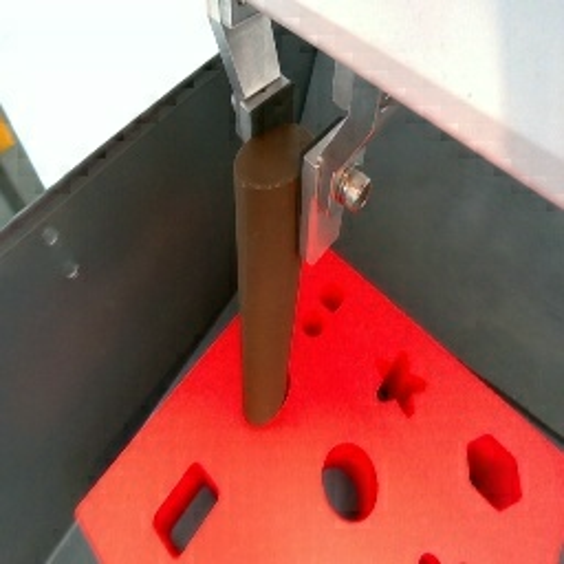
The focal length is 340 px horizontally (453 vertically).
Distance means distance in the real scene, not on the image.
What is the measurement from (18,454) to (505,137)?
0.848ft

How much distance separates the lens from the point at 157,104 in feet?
0.733

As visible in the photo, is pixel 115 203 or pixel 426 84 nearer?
pixel 426 84

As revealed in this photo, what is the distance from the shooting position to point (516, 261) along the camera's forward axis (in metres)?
0.281

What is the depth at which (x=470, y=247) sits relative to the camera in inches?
11.57

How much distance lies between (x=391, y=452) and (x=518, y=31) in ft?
0.672

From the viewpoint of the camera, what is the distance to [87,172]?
7.80 inches

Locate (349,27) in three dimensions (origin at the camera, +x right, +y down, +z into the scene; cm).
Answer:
(1.7, -4.3, 7.7)

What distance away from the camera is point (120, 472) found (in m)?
0.212

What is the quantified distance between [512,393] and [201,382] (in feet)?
0.849

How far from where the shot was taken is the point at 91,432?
0.782 feet

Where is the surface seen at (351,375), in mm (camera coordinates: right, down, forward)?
(55, 51, 248)

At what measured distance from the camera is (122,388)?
0.827 feet

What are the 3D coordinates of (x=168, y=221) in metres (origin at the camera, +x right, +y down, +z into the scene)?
(-0.078, -0.033, 0.251)

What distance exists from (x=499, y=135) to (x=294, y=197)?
2.53 inches

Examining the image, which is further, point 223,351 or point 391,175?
point 391,175

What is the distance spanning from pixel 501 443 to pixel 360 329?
0.109 metres

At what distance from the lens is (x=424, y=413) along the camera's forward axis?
0.780 ft

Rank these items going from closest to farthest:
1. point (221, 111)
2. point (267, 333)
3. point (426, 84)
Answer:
point (426, 84), point (267, 333), point (221, 111)

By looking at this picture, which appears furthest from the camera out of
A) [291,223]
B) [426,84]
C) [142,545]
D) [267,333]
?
[142,545]

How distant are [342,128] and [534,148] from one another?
0.056 metres

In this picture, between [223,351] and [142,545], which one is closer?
[142,545]

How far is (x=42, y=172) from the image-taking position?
236 millimetres
